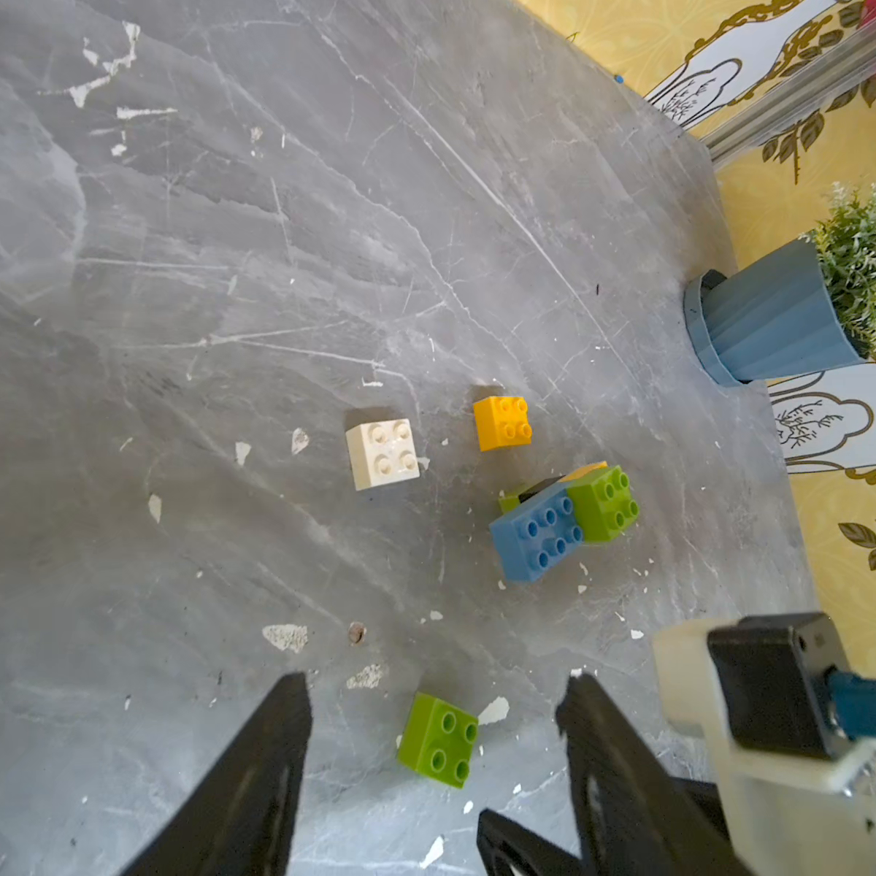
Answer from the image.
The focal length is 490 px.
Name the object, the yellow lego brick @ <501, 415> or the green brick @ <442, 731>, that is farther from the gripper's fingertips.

the yellow lego brick

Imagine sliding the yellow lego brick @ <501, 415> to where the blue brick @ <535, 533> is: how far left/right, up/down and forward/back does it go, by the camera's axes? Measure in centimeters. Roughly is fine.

1cm right, then 6cm down, then 6cm back

